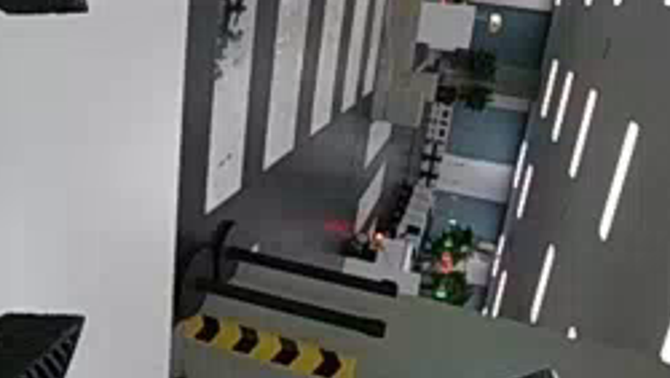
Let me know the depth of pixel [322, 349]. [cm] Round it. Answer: Approximately 256 centimeters.
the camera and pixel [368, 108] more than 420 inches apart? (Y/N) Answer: N.
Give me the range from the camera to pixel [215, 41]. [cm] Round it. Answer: I'd say 236 centimeters.
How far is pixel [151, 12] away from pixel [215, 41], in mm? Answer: That's roughly 1925 millimeters.
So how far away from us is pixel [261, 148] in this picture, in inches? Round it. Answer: It's about 126 inches away.
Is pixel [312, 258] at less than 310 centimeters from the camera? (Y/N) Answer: N.
